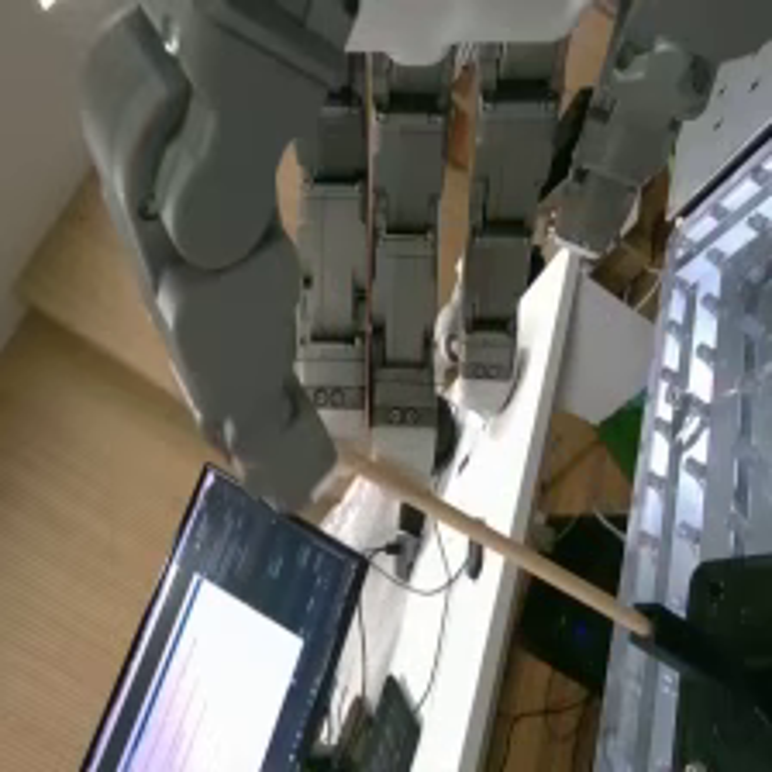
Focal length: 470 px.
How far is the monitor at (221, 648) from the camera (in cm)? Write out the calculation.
Actual span: about 32.2 cm
Edge pixels: (145, 617), (327, 691)
Apparent span = sqrt((327 - 145)^2 + (691 - 617)^2) = 196 px
Depth = focal length * actual span / apparent span = 470 * 32.2 / 196 = 77.2 cm
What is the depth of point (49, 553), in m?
2.23
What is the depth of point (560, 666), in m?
0.79
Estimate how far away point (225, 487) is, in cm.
84.7
